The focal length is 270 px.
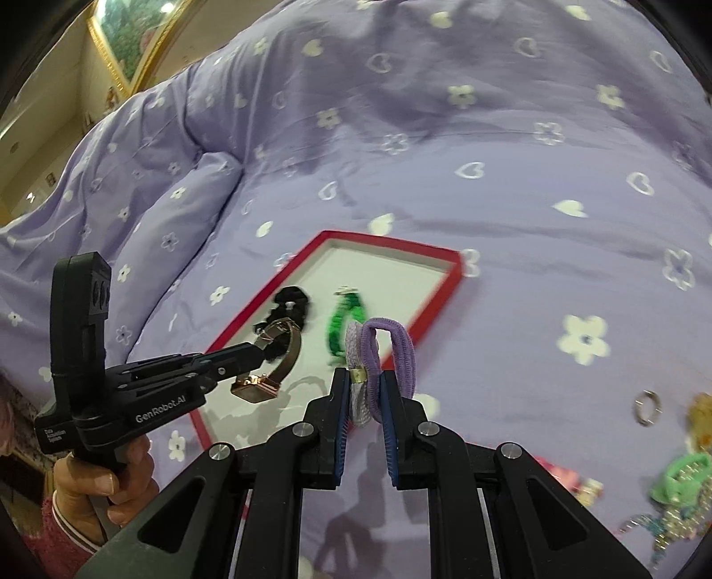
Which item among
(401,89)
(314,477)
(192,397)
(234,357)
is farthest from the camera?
(401,89)

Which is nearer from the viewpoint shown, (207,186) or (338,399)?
(338,399)

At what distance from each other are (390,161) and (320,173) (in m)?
0.146

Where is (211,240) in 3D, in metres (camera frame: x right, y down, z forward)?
(-0.371, -0.160, 0.590)

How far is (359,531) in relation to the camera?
0.136m

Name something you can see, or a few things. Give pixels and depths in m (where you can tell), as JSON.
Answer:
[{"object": "metal ring", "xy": [645, 408]}, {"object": "purple hair tie", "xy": [392, 348]}, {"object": "green hair tie", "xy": [345, 321]}, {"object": "pillow", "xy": [187, 209], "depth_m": 0.547}, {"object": "black scrunchie", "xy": [289, 299], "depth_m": 0.311}, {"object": "red-rimmed white tray", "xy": [438, 290], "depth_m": 0.219}]

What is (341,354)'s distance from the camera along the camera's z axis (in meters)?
0.237

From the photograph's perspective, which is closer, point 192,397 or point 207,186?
point 192,397

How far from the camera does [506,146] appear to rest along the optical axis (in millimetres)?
296

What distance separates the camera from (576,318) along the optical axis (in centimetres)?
16.6

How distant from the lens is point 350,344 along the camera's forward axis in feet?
0.456

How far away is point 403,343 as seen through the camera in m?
0.130

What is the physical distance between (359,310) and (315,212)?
0.249 meters

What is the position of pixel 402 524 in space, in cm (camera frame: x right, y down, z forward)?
(2.6, 13.7, 13.1)

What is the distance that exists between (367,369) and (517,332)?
0.133 meters

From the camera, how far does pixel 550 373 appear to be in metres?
0.155

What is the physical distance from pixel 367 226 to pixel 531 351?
272mm

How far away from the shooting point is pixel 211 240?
593mm
